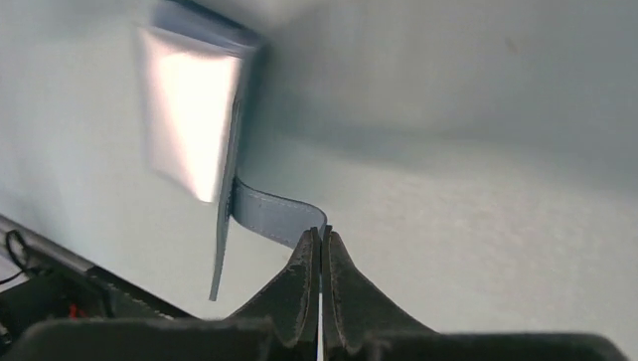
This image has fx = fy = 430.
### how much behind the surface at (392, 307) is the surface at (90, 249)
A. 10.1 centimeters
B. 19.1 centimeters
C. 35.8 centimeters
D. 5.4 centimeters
C. 35.8 centimeters

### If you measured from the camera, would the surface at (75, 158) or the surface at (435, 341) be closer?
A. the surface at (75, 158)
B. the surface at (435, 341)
B. the surface at (435, 341)

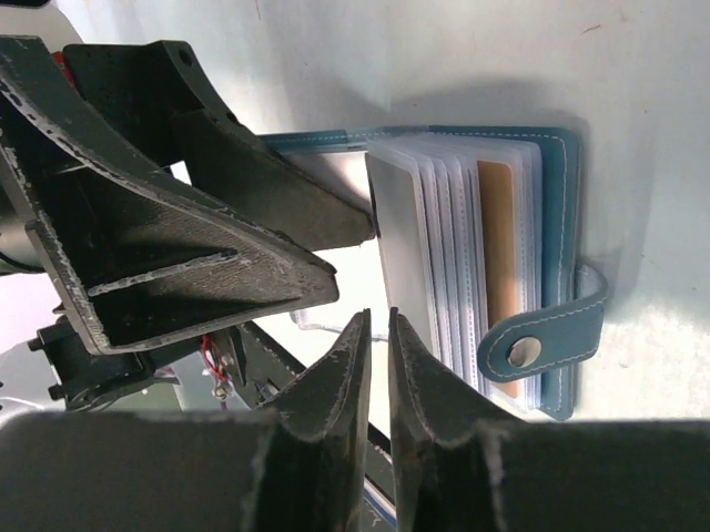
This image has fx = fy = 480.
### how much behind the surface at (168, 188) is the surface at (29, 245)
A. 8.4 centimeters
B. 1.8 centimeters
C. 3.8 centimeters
C. 3.8 centimeters

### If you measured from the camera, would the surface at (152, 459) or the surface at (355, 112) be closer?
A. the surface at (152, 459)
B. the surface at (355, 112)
A. the surface at (152, 459)

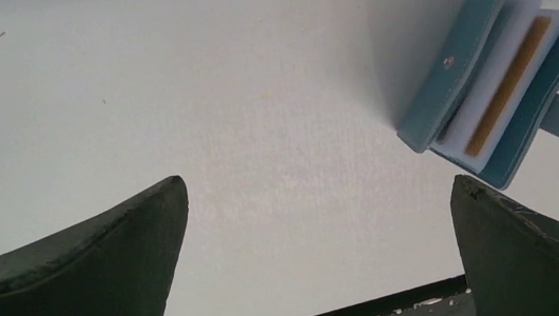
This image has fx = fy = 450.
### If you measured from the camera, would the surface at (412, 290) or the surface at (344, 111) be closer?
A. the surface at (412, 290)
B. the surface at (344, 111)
B. the surface at (344, 111)

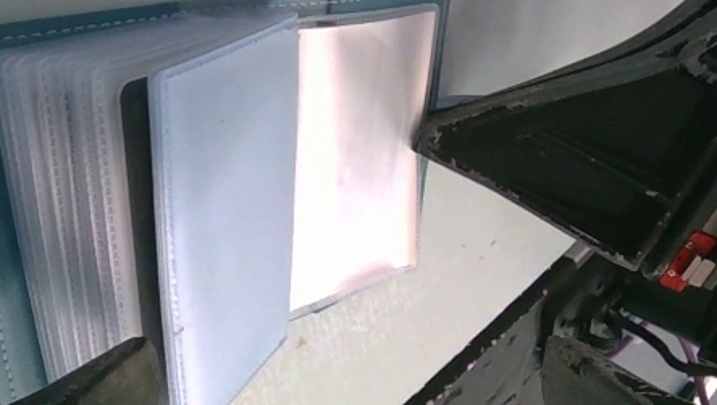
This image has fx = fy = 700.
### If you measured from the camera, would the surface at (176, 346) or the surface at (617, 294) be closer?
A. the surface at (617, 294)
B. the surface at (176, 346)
B. the surface at (176, 346)

